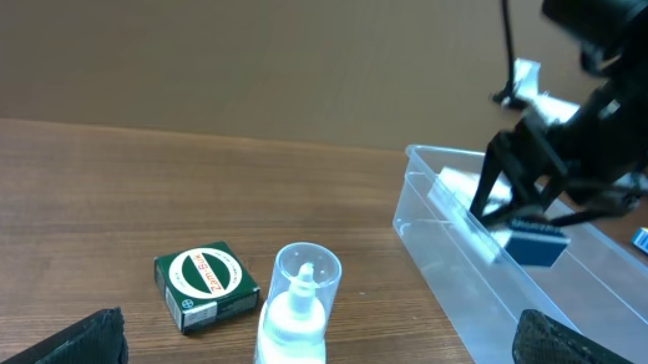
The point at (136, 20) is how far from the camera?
50.1 cm
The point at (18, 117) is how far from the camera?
52.3 cm
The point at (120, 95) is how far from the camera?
54.3 cm
